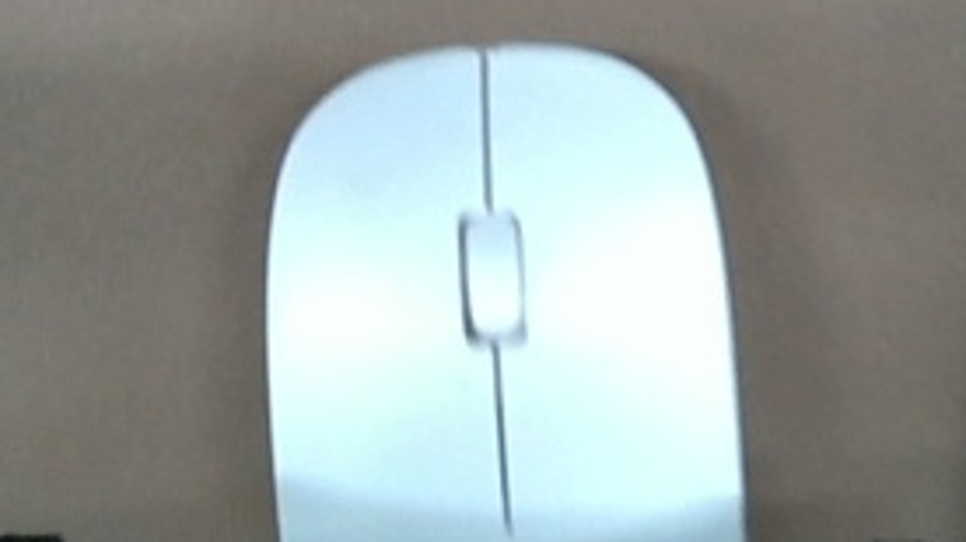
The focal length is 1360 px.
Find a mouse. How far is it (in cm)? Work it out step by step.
Location: (509, 456)
Edges: (273, 475), (741, 444)
Span in the image = sqrt((741 - 273)^2 + (475 - 444)^2) = 469 px
True span ≈ 5.5 cm
Depth = focal length * true span / span in the image = 1360 * 5.5 / 469 = 15.9 cm
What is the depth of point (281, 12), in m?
0.176
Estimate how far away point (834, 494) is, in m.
0.181
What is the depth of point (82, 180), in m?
0.180
